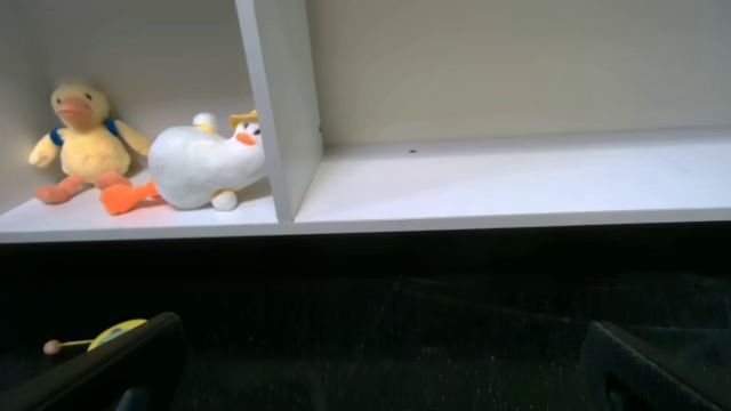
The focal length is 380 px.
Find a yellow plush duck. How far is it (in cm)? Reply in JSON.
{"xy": [95, 155], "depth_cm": 40.8}
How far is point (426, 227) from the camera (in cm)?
31.5
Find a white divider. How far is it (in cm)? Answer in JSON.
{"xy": [272, 18], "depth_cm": 28.5}
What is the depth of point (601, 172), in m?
0.37
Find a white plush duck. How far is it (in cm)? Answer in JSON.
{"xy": [207, 164], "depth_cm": 32.9}
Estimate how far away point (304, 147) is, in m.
0.37
